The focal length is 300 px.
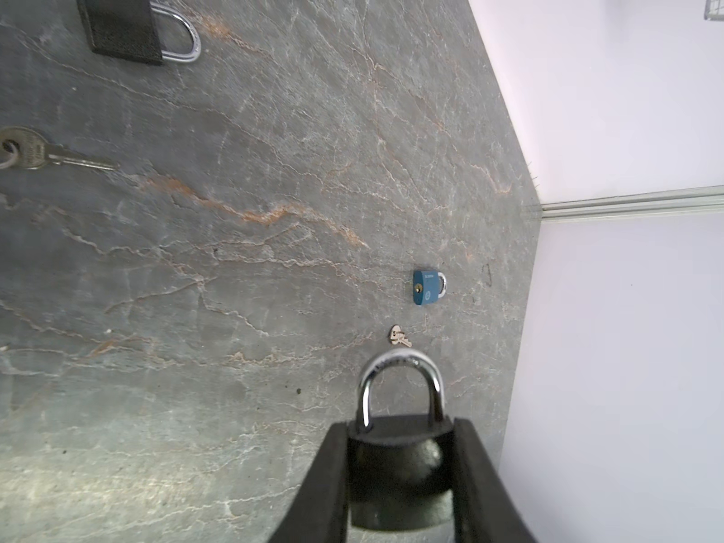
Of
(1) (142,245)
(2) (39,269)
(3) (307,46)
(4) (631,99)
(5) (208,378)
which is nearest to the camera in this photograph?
(2) (39,269)

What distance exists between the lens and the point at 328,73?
26.4cm

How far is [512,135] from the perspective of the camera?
567mm

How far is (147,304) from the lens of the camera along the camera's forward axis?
18.5 centimetres

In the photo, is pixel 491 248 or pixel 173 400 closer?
pixel 173 400

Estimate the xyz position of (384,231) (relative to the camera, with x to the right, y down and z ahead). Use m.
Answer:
(0.026, -0.039, 0.320)

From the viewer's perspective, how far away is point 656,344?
1.725 feet

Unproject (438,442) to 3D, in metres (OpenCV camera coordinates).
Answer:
(0.022, 0.045, 0.085)

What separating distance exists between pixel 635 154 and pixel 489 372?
20.28 inches

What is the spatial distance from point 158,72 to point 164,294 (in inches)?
4.67

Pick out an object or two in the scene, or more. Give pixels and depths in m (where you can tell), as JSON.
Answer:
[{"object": "black padlock", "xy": [395, 470]}, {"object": "blue padlock", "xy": [425, 288], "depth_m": 0.349}]

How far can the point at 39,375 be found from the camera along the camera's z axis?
0.16 m

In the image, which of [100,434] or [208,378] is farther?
[208,378]

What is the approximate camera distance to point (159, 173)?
187mm

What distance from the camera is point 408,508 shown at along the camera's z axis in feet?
0.28

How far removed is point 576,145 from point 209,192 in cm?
70.7

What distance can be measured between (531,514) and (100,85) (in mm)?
774

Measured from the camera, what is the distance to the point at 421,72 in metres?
0.36
